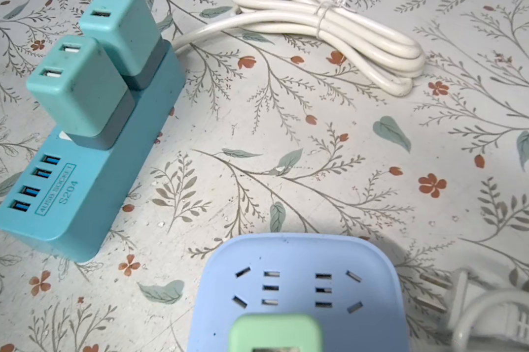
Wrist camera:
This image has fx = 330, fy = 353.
If you guide a person sharing the camera's view toward the teal plug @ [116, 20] by clock directions, with 12 straight ahead, is it closer to 3 o'clock or 9 o'clock?
9 o'clock
To push the blue socket block @ [63, 200] off the nearer of the photo's left and right edges, which side of it do I poke, left or right?
right
